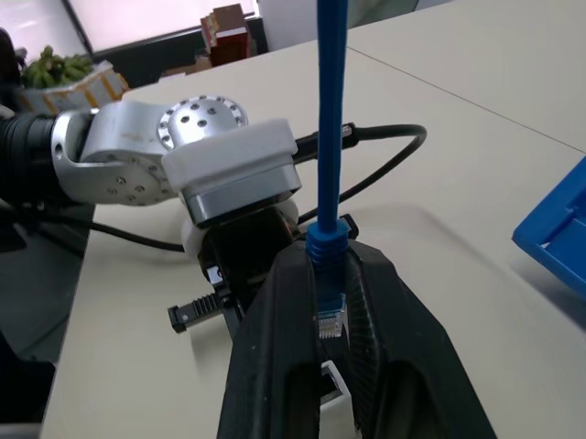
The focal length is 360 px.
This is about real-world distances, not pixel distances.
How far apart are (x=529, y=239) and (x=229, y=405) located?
0.200 m

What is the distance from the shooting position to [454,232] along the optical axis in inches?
9.31

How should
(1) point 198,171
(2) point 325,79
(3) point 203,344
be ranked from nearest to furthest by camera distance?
(2) point 325,79, (1) point 198,171, (3) point 203,344

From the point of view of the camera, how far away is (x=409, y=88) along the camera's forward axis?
431mm

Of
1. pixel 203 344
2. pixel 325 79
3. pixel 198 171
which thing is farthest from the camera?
pixel 203 344

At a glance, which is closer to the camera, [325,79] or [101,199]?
[325,79]

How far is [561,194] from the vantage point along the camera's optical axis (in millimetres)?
187

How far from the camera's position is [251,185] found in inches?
5.33

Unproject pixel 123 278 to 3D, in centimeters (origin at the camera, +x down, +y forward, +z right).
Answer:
(4.2, 25.5, -11.8)

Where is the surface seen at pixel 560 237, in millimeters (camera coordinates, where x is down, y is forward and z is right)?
(9, 185, 141)

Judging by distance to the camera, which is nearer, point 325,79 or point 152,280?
point 325,79

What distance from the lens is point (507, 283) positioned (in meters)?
0.201

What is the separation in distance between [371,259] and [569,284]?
15.9 centimetres

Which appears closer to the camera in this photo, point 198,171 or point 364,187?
point 198,171

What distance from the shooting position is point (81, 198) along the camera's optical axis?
0.233 m

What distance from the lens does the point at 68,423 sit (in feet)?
0.609

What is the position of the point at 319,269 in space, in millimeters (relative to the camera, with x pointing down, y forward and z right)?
(12, 89, 7)

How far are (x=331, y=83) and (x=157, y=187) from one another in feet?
0.622

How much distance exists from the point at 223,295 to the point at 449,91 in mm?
369

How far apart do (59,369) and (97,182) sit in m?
0.114

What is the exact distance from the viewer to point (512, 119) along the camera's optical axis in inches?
13.38

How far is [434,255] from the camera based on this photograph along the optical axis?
22.6 centimetres
